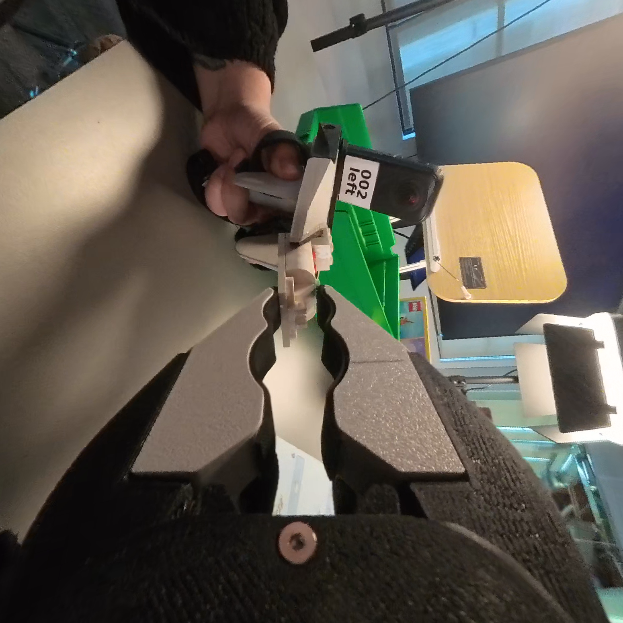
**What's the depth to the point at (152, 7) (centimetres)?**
21.8 cm.

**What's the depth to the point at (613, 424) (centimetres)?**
51.5 cm.

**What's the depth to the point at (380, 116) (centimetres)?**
273.1 cm.

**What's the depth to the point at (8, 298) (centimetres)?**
14.0 cm.

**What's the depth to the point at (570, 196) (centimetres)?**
152.7 cm.

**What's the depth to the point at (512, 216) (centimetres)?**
67.1 cm.

